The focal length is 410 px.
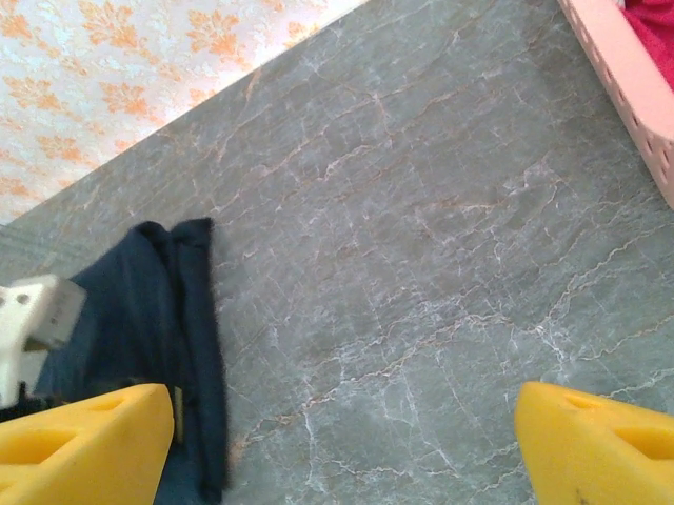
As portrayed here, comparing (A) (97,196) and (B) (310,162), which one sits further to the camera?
(A) (97,196)

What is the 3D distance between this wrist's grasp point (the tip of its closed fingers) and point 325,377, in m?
0.168

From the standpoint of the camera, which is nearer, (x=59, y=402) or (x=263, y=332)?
(x=59, y=402)

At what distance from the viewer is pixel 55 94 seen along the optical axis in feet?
1.490

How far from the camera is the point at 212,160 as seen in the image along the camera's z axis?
15.69 inches

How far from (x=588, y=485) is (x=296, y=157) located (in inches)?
11.80

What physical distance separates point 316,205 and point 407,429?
0.164 m

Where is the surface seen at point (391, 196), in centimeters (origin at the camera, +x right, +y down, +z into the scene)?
(3.3, -3.5, 27.2)

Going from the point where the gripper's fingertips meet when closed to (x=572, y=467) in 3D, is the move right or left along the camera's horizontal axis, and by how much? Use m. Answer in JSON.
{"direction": "right", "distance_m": 0.041}

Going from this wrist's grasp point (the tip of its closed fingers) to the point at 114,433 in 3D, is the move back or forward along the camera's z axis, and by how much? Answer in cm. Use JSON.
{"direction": "back", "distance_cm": 2.1}

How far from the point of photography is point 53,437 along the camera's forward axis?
71 mm

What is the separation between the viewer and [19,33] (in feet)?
1.280

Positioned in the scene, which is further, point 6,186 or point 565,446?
point 6,186

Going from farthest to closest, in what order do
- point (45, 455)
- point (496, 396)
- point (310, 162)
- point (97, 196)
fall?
1. point (97, 196)
2. point (310, 162)
3. point (496, 396)
4. point (45, 455)

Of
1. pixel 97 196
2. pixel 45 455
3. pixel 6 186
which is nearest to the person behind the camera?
pixel 45 455

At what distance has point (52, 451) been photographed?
0.071 meters

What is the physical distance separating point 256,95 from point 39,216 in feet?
1.394

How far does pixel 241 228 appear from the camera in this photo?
0.342m

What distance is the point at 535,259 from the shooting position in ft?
0.695

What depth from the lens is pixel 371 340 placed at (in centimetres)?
24.6

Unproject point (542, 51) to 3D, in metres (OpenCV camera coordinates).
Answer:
(0.122, -0.120, 0.247)

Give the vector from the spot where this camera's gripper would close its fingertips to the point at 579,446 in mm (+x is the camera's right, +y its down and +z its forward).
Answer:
(41, -1, -23)

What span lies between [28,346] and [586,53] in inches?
14.23

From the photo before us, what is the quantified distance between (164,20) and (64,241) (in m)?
0.309

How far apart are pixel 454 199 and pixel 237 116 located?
24.8cm

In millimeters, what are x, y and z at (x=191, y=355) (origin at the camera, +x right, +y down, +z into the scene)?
(-112, 79, 306)

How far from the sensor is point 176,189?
1.364 ft
